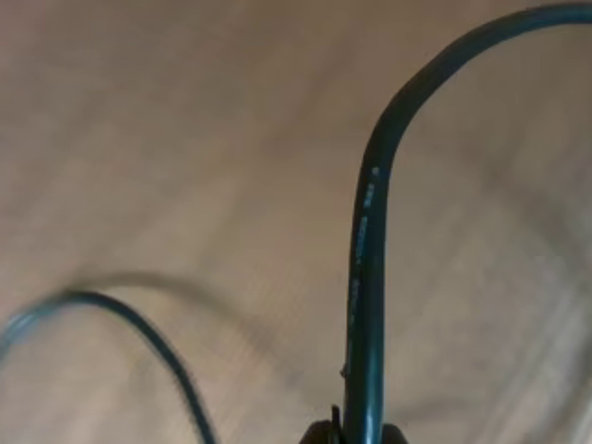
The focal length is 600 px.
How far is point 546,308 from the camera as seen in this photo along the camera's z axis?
235 mm

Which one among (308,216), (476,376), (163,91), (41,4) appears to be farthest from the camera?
(41,4)

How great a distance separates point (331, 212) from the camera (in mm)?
260

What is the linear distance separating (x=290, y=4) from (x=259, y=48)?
0.090ft

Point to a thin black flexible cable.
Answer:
[367, 253]

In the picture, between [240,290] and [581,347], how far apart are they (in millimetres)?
142

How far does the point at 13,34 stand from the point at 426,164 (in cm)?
21.3

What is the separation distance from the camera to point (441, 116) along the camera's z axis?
10.40 inches

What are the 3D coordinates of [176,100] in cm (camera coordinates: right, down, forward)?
(-5.5, -5.6, 28.6)

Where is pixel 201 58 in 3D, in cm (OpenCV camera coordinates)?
(-4.3, -7.8, 29.0)

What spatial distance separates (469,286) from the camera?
0.242m

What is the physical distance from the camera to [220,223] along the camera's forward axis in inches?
10.50

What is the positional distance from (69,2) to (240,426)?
0.728 ft

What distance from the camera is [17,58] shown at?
1.003 ft

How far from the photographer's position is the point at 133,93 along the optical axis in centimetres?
29.1

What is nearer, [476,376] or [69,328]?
[476,376]

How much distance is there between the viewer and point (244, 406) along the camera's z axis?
0.801 feet

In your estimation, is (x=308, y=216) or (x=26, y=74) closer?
(x=308, y=216)
